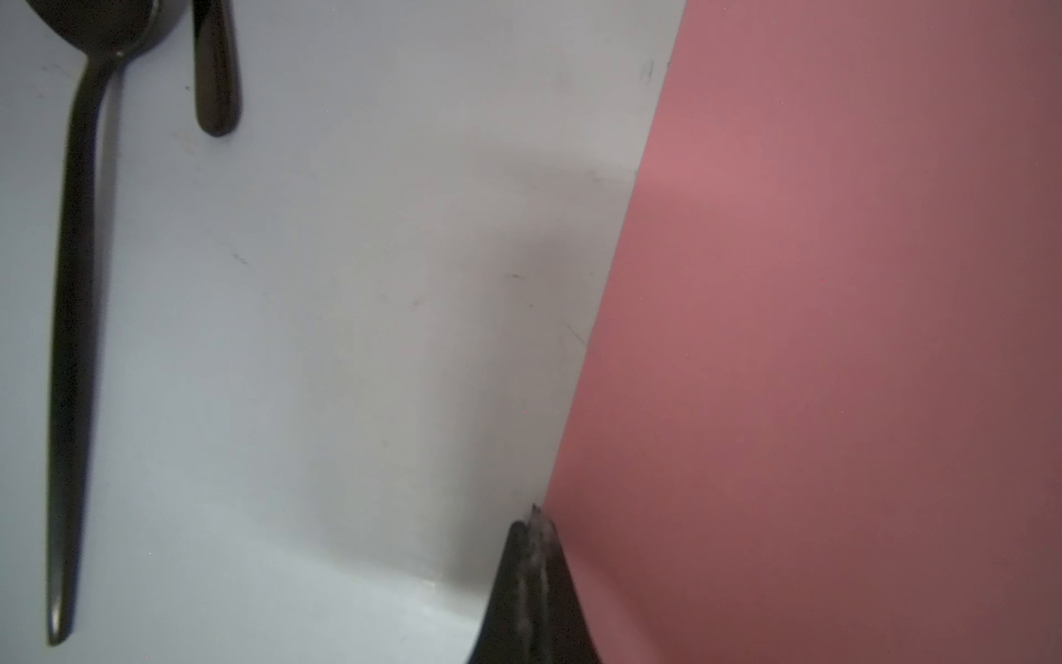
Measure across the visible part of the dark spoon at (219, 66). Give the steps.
Physical span ≈ 1.0 cm
Edges: (195, 68), (236, 66)
Apparent span = √((236 - 195)² + (68 - 66)²) = 41 px
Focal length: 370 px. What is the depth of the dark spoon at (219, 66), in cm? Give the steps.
Distance from the camera = focal length · physical span / apparent span = 370 · 1.0 / 41 = 9.0 cm
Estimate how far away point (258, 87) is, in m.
0.090
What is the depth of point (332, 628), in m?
0.093
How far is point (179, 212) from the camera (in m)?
0.093
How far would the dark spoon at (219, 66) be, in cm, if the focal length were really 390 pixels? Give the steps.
Distance from the camera = focal length · physical span / apparent span = 390 · 1.0 / 41 = 9.5 cm
